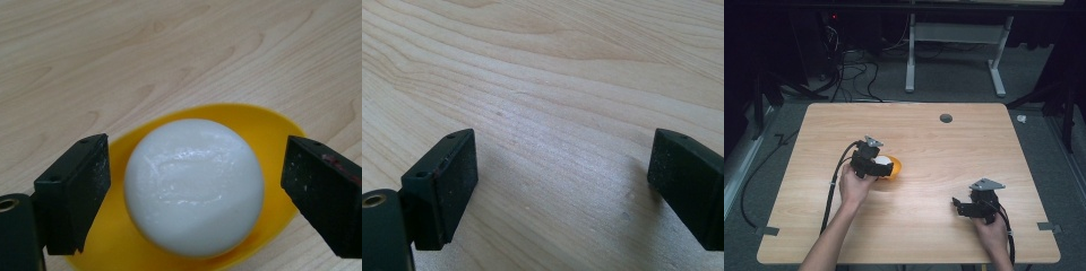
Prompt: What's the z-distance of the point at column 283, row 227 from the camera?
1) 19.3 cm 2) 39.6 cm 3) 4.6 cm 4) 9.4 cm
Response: 4

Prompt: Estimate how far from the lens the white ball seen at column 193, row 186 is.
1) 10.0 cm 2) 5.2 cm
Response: 1

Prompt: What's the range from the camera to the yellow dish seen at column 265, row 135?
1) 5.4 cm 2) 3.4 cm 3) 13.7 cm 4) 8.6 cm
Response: 3

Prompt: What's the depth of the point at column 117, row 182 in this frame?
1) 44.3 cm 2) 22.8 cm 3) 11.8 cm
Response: 3

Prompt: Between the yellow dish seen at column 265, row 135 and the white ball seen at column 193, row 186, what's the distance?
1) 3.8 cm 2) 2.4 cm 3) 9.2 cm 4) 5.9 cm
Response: 4

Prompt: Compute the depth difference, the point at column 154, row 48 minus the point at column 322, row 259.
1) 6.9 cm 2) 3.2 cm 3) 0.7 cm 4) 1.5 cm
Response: 1

